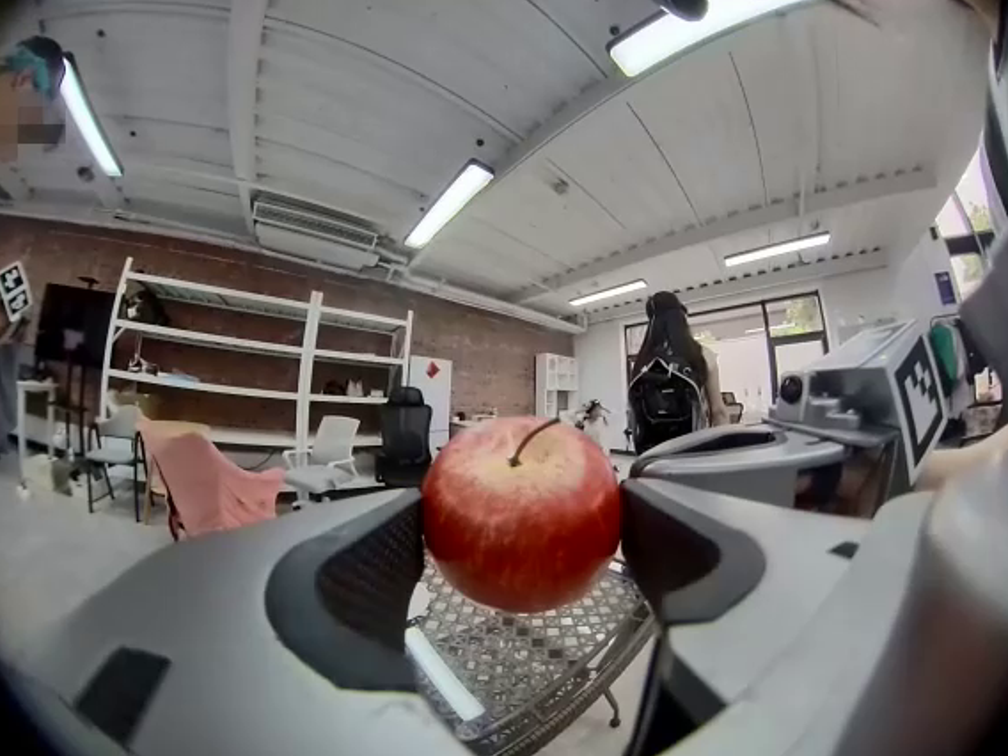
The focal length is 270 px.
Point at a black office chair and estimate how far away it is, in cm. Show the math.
Position in the image: (403, 435)
Opposite edges: (383, 436), (429, 438)
Size in the image = √((429 − 383)² + (438 − 436)²) = 46 px
Physical size ≈ 37.9 cm
Depth = focal length × physical size / size in the image = 270 × 37.9 / 46 = 222.5 cm
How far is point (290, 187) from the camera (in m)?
1.635
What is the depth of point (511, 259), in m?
3.108
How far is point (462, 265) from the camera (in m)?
3.268
